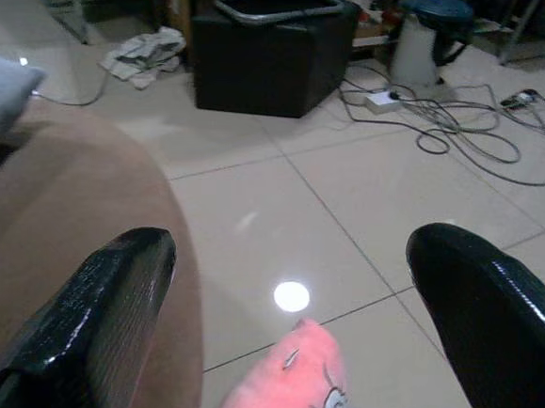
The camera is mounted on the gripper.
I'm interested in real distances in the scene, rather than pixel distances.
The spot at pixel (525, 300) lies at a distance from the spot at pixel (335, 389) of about 0.38m.
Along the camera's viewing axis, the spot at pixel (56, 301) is 0.06m out.
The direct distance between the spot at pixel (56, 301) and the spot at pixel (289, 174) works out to 1.11m.
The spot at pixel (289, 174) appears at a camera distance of 1.17m.
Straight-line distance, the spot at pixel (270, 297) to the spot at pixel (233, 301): 0.08m.
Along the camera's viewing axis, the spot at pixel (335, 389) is 0.41m out.
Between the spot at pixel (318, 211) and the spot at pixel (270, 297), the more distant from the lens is the spot at pixel (318, 211).
